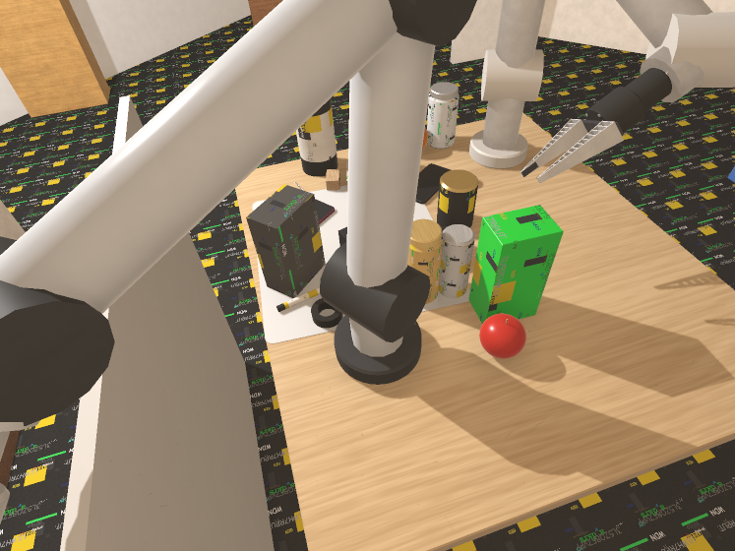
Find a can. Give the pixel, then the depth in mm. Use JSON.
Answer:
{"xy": [457, 198], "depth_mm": 881}

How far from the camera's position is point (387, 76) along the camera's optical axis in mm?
432

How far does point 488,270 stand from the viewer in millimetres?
710

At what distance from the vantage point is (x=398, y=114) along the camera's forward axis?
45.6 cm

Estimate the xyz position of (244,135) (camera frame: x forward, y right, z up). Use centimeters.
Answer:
(36.1, -9.6, 11.0)

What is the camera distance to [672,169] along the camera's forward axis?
7.760 ft

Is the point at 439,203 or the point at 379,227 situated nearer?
the point at 379,227

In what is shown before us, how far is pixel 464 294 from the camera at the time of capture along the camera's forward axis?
32.88 inches

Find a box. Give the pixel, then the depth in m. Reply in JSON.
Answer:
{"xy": [514, 262], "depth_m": 0.677}

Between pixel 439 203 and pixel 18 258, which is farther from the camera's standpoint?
pixel 439 203

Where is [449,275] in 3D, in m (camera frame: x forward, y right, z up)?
(0.788, 0.139, 0.000)

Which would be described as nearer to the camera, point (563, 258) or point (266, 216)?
point (266, 216)

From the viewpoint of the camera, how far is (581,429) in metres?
0.656

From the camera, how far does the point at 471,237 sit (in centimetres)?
74.1

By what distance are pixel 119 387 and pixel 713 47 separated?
906mm

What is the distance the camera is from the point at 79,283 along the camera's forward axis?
0.343 metres

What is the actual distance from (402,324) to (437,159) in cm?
61.8

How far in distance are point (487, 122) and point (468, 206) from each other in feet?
0.950

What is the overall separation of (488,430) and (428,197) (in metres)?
0.535
